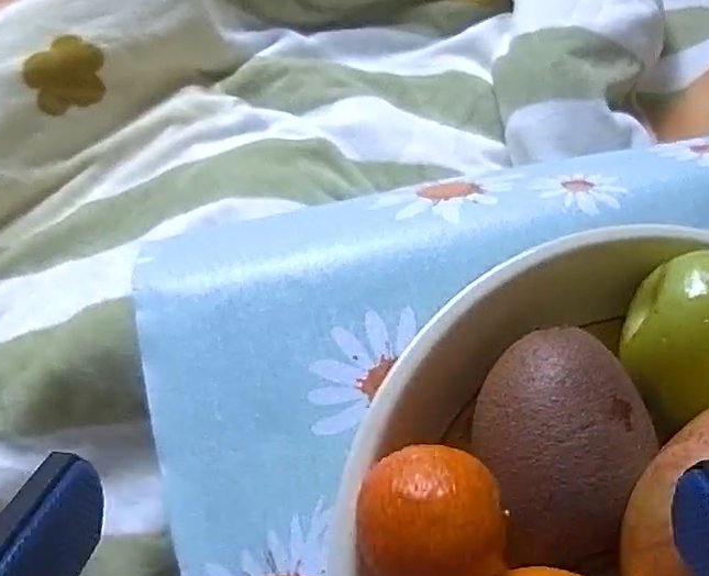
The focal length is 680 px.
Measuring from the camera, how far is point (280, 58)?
513mm

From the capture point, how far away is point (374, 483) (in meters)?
0.146

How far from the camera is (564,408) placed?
157mm

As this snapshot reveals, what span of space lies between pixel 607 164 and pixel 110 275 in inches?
10.92

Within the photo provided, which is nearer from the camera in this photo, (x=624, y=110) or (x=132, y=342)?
(x=132, y=342)

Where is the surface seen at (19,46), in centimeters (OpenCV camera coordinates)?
(-26.3, -18.4, 45.8)

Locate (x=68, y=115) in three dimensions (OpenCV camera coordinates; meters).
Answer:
(-0.218, -0.129, 0.472)

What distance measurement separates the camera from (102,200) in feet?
1.476

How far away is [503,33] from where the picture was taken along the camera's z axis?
51.5cm

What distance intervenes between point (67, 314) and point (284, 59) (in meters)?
0.269

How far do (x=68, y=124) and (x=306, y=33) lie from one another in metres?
0.210

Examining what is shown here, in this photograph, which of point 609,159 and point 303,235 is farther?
point 609,159

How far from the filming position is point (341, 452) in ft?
0.633

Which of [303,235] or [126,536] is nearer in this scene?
[303,235]

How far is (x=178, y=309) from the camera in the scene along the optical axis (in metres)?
0.215

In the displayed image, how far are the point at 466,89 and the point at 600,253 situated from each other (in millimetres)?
333

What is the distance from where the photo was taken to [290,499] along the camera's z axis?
0.610 ft
